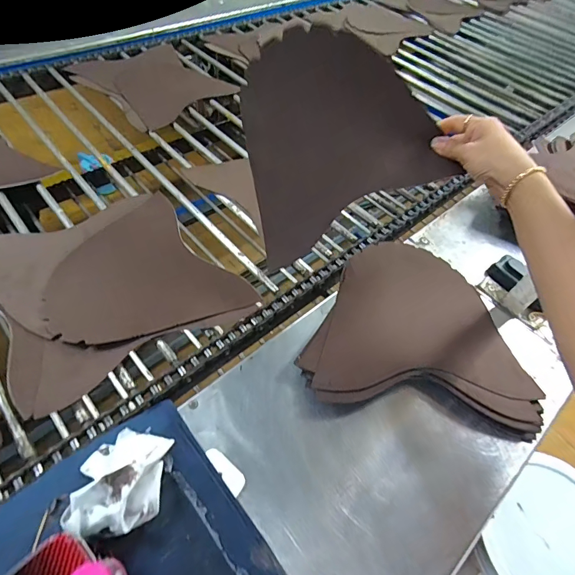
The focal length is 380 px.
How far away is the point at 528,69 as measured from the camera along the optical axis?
3.704 feet

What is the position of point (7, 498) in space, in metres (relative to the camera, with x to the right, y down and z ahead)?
(-0.276, 0.208, 0.375)

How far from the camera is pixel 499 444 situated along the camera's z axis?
43.4 centimetres

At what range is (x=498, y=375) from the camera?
0.473 metres

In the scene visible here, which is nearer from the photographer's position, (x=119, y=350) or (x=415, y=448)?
(x=415, y=448)

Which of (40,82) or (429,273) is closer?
(429,273)

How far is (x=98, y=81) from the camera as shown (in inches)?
33.76

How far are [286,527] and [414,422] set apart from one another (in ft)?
0.602

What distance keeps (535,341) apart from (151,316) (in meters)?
0.522

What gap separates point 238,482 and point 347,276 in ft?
0.962

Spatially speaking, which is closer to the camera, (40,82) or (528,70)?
(40,82)

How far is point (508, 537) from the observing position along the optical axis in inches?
29.18

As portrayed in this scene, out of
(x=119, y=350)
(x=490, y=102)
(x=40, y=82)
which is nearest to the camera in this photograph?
(x=119, y=350)

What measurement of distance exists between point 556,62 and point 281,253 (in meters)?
1.242

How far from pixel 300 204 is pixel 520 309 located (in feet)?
1.135

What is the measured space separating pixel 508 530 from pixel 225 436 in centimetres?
67.9

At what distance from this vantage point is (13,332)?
18.63 inches

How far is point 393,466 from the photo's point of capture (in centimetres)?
41.2

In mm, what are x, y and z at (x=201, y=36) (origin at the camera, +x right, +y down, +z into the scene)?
(-233, -684, 1035)

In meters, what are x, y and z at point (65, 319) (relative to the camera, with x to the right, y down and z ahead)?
(-0.282, 0.041, 0.484)

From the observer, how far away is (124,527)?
32.8 cm

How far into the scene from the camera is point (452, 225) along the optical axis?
2.156ft

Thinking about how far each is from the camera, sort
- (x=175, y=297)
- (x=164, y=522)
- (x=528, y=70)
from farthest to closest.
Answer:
(x=528, y=70) > (x=175, y=297) > (x=164, y=522)
